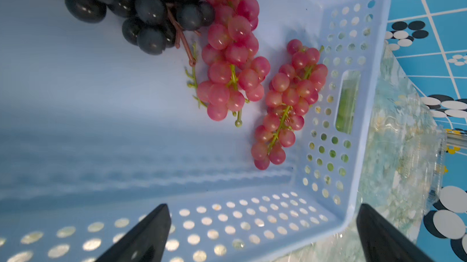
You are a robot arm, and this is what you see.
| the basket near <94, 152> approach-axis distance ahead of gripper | 5.4 cm |
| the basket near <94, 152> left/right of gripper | left |
